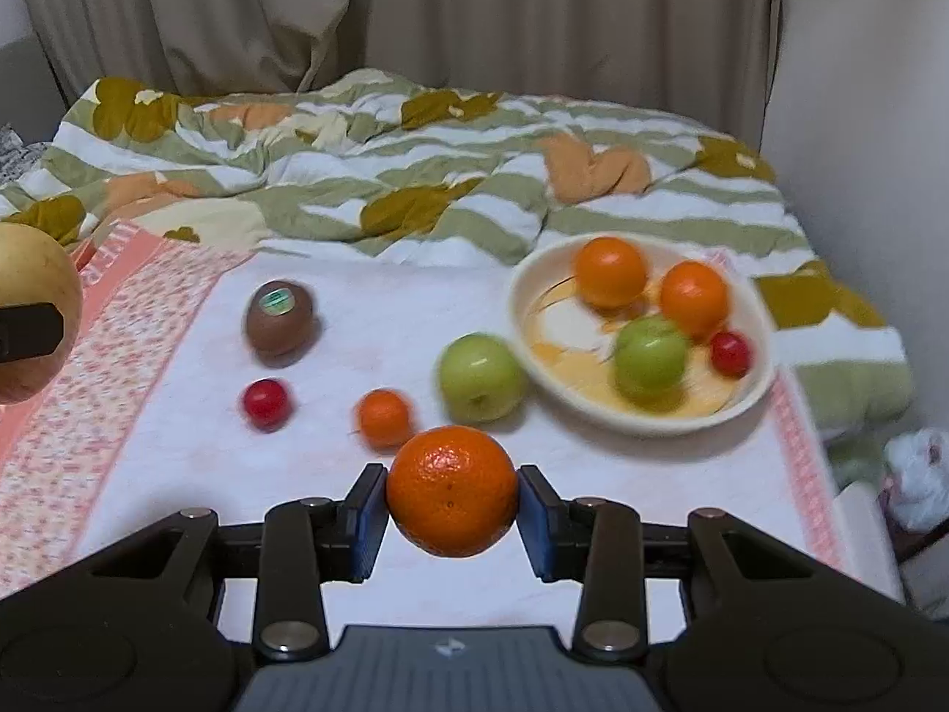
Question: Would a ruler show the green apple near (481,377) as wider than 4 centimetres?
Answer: Yes

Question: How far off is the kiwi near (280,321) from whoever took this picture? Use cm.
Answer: ~37.0 centimetres

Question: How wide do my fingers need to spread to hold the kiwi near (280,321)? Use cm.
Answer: ~5.4 centimetres

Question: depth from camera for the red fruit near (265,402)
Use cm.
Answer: ~33.4 centimetres

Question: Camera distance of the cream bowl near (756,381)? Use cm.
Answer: ~32.3 centimetres

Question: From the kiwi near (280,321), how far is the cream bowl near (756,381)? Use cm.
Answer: ~32.8 centimetres

